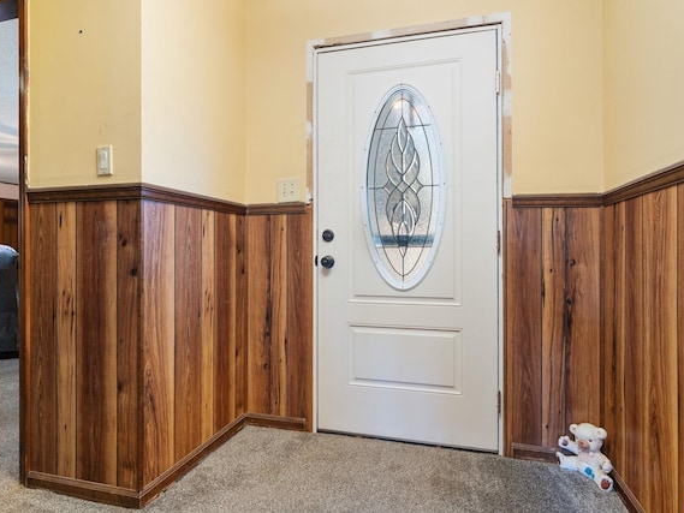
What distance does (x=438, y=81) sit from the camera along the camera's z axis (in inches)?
69.4

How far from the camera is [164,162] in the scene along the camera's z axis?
4.85 feet

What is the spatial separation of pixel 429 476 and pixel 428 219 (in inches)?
41.4

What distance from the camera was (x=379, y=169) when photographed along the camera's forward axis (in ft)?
6.07

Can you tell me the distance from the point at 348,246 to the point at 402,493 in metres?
1.02

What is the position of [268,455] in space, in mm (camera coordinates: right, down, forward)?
(-311, 849, 1697)

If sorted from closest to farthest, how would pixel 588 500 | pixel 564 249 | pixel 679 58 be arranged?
pixel 679 58 → pixel 588 500 → pixel 564 249

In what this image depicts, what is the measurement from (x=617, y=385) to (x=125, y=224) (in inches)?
74.0

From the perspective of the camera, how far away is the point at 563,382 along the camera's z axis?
164 cm

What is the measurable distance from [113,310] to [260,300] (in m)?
0.71

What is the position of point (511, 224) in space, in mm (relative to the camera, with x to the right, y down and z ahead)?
(724, -139, 1687)

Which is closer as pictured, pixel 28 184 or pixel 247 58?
pixel 28 184

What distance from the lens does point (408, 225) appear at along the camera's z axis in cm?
181

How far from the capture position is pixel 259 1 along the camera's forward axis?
6.58 ft

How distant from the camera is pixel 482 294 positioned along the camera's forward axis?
1.72 meters

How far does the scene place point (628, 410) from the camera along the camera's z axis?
139cm

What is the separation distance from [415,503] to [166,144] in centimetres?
156

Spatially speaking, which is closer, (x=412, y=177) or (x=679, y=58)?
(x=679, y=58)

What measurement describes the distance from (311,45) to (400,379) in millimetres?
1641

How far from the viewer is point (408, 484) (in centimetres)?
148

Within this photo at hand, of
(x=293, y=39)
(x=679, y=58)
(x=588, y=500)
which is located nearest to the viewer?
(x=679, y=58)

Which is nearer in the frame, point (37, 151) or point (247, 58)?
point (37, 151)

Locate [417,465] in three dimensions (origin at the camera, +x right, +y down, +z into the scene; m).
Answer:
(0.31, 0.85, 1.61)
